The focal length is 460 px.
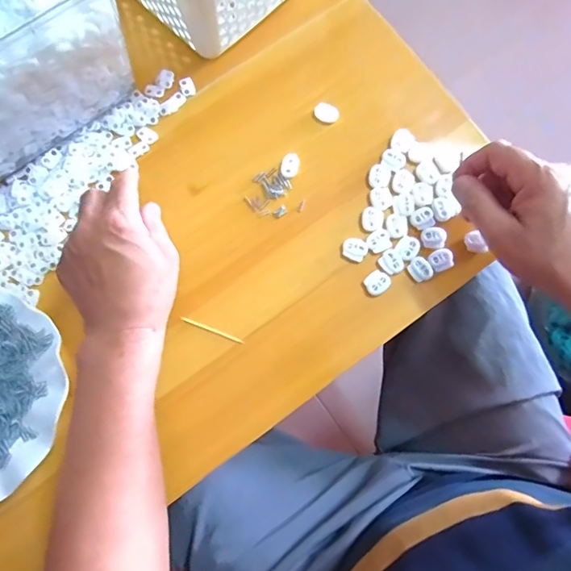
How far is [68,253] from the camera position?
1.109ft

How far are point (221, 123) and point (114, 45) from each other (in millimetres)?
110

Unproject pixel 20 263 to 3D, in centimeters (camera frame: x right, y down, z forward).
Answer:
(-23.7, -2.0, 41.0)

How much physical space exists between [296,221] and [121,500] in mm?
262

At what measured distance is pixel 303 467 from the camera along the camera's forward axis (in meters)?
0.48

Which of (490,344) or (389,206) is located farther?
(490,344)

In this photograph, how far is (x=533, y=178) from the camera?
0.33 metres

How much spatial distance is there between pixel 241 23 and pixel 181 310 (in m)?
0.27

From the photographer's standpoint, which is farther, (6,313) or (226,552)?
(226,552)

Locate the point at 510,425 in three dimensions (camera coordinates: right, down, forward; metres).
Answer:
(0.225, 0.139, 0.457)

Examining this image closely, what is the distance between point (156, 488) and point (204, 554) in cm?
15.8

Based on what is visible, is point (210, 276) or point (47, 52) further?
point (210, 276)

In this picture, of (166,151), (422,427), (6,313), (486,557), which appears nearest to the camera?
(486,557)

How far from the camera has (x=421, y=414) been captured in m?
0.48

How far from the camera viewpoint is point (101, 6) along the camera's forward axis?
348 millimetres

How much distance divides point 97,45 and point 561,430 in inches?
21.59

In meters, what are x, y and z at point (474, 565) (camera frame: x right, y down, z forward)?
(0.122, 0.180, 0.294)

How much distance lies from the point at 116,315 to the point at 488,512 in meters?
0.31

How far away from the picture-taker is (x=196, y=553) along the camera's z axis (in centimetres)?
43.9

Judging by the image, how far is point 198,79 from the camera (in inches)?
17.71

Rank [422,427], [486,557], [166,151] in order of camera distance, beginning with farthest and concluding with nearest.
[422,427] → [166,151] → [486,557]

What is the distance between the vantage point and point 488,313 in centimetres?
47.5

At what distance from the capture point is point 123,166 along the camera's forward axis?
1.411 ft
